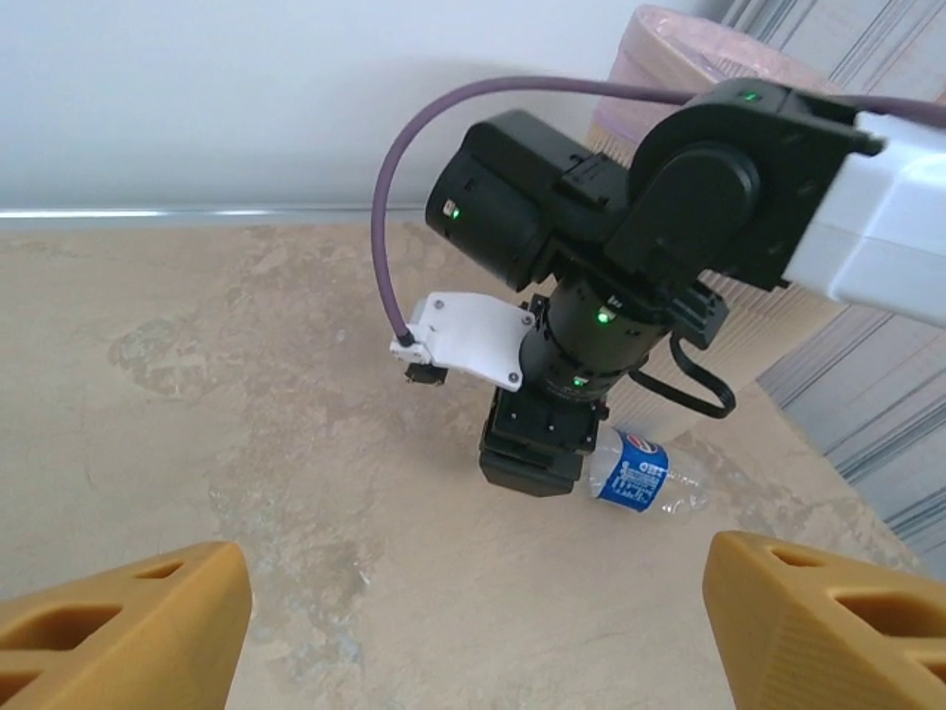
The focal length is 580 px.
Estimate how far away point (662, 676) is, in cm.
40.3
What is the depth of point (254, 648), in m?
0.33
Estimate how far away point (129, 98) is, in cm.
52.5
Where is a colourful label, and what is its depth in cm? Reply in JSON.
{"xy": [636, 481], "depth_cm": 45.9}
